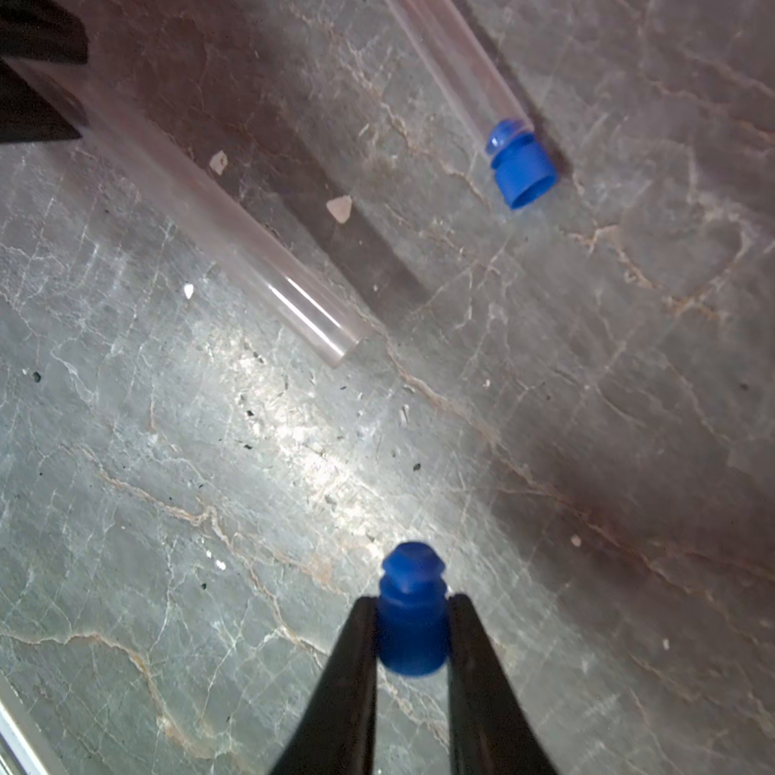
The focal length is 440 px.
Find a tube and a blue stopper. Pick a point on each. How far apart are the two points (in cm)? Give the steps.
Tube: at (480, 95), depth ≈ 13.4 cm
Blue stopper: at (411, 585), depth ≈ 8.7 cm
Gap in the image plane ≈ 12.2 cm
Depth gap = 13.4 − 8.7 = 4.7 cm
Total distance = √(gap in the image plane² + depth gap²) = √(12.2² + 4.7²) = 13.1 cm
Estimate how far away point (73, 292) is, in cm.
17.0
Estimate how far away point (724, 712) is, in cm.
13.1
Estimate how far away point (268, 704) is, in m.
0.163
